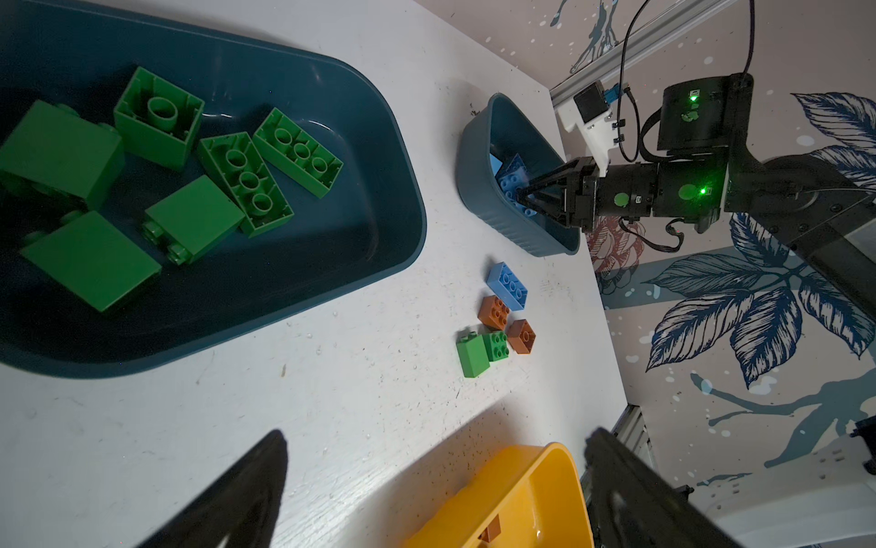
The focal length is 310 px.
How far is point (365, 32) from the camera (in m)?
0.362
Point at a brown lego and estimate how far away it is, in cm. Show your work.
Location: (521, 335)
Edge pixels: (512, 324), (530, 351)
Size in pixels = √((530 − 512)² + (351 − 324)²) = 32 px
True size ≈ 4.3 cm
Distance = focal length × true size ÷ size in pixels = 310 × 4.3 ÷ 32 = 41.7 cm
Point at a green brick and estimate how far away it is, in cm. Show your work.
Location: (287, 147)
Edge pixels: (283, 172), (311, 137)
Size in pixels = √((311 − 283)² + (172 − 137)²) = 45 px
True size ≈ 3.7 cm
Distance = focal length × true size ÷ size in pixels = 310 × 3.7 ÷ 45 = 25.5 cm
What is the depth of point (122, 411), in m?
0.172
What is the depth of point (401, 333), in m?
0.310
